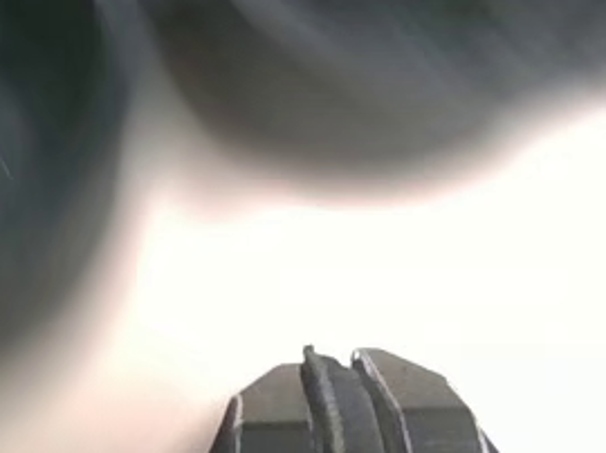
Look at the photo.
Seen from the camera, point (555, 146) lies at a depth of 13 cm.
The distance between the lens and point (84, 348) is 11 cm.
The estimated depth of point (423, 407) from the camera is 7 cm.
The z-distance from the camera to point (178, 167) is 12 cm.
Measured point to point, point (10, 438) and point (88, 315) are 2 cm apart.
